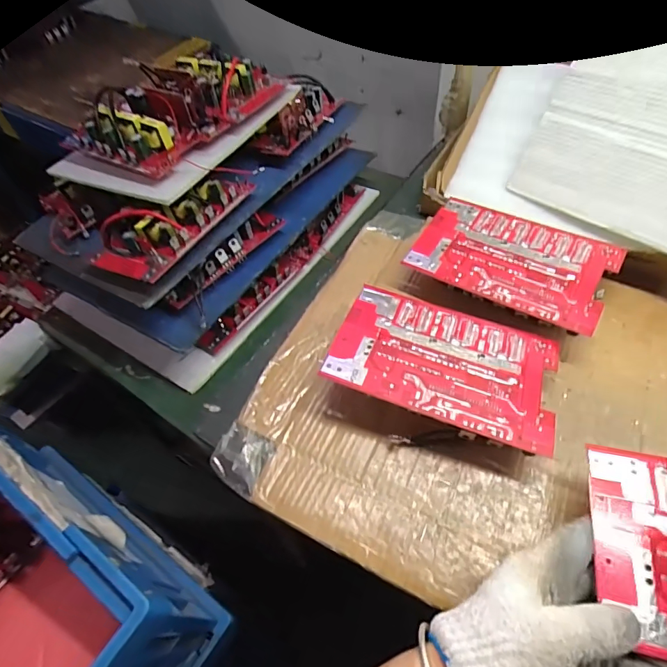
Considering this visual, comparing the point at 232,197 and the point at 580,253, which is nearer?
the point at 580,253

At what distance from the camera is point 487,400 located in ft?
1.218

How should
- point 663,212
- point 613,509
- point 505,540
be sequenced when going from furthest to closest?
point 663,212, point 505,540, point 613,509

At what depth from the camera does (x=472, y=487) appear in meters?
0.369

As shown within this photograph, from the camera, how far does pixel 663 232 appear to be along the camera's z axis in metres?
0.432

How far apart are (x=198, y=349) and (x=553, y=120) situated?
0.513 metres

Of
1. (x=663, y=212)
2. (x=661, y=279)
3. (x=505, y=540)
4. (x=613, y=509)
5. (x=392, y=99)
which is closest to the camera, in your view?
(x=613, y=509)

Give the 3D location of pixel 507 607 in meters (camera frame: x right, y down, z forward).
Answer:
(0.105, 0.165, 0.262)

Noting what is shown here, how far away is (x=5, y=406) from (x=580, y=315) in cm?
117.0

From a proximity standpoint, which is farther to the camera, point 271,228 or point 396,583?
point 271,228

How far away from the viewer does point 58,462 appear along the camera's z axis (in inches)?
23.79

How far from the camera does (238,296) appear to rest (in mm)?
573

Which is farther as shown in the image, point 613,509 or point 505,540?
point 505,540

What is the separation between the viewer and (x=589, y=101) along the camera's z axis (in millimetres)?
469

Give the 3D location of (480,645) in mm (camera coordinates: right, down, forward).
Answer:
(86, 182, 254)

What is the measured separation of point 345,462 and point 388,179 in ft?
1.838

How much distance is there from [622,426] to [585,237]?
0.673ft

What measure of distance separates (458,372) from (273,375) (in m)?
0.181

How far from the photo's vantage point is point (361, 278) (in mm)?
517

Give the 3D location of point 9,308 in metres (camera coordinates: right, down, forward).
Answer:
(-0.763, -0.060, 1.023)

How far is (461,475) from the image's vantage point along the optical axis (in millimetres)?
375

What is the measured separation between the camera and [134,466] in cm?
138.9

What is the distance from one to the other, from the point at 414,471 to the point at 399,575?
3.27 inches
